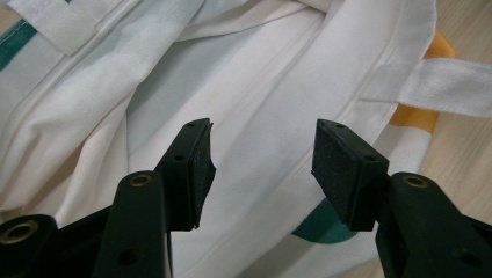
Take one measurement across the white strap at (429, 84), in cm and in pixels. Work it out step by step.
True size: about 2.2 cm
Endpoints: (426, 108), (433, 60)
Size in pixels = sqrt((433 - 426)^2 + (108 - 60)^2) = 49 px
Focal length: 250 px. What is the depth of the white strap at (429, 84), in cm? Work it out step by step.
Distance = focal length * true size / size in pixels = 250 * 2.2 / 49 = 11.2 cm
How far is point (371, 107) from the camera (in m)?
0.130
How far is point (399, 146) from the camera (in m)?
0.143
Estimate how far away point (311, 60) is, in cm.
16.6
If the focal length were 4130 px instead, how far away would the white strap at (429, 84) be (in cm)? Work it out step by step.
Distance = focal length * true size / size in pixels = 4130 * 2.2 / 49 = 185.4 cm
